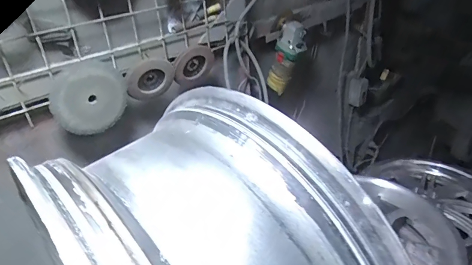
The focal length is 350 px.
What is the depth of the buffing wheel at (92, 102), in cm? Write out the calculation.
Opposite edges: (49, 97), (127, 97)
Real span ≈ 13.6 cm
Apparent span = 127 − 49 = 78 px
Depth = focal length × real span ÷ apparent span = 350 × 13.6 ÷ 78 = 61.0 cm
